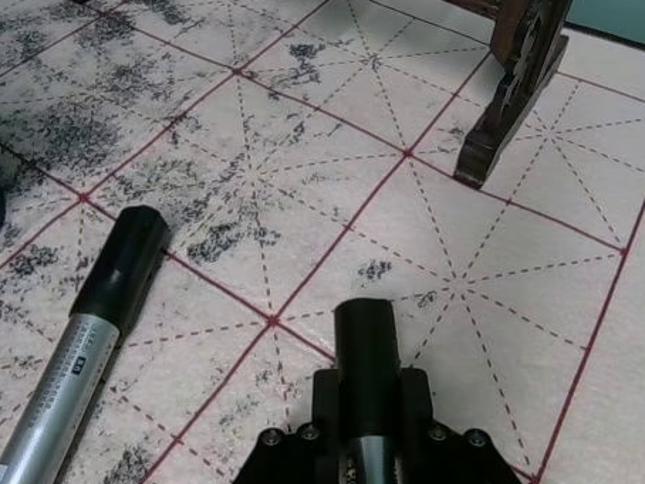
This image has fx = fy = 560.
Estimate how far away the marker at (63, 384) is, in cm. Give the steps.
True span ≈ 1.6 cm
Edges: (43, 374), (90, 397)
Span in pixels = sqrt((90 - 43)^2 + (397 - 374)^2) = 52 px
Depth = focal length * true span / span in pixels = 560 * 1.6 / 52 = 17.2 cm
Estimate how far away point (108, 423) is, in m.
0.180
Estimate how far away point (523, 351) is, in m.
0.196
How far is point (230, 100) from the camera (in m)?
0.275
